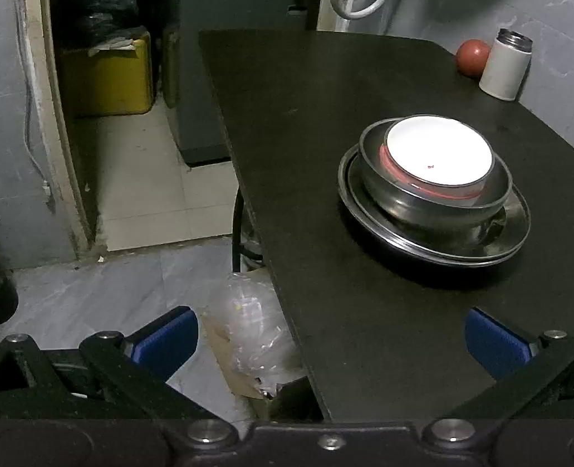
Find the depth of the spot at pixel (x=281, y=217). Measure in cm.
33.4 cm

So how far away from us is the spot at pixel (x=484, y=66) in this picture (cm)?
59.5 cm

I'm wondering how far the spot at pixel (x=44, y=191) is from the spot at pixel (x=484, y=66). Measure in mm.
1093 mm

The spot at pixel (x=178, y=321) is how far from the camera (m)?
0.128 m

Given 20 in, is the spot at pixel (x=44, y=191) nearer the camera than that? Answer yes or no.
No

